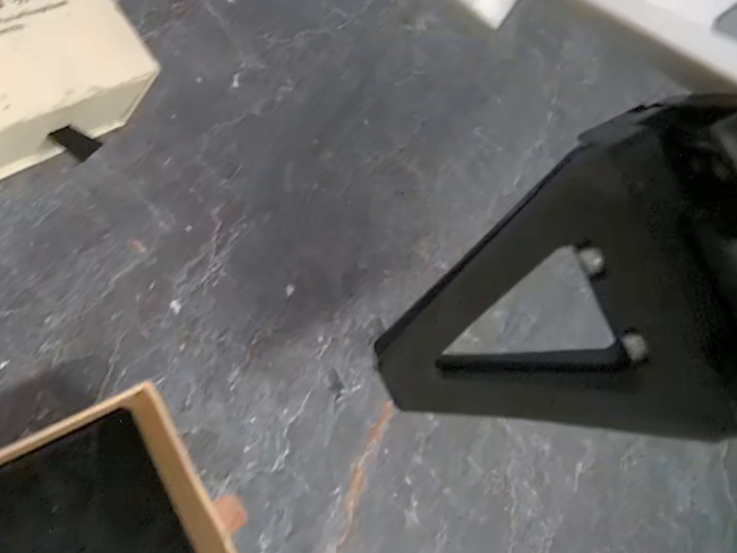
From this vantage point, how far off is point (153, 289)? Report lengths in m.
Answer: approximately 0.264 m
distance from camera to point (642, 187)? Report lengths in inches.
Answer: approximately 7.8 in
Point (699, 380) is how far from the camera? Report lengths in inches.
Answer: approximately 8.2 in
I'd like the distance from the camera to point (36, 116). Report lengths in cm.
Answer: approximately 21.8 cm
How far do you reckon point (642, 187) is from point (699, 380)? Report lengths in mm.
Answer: approximately 44 mm
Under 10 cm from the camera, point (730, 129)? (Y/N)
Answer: N
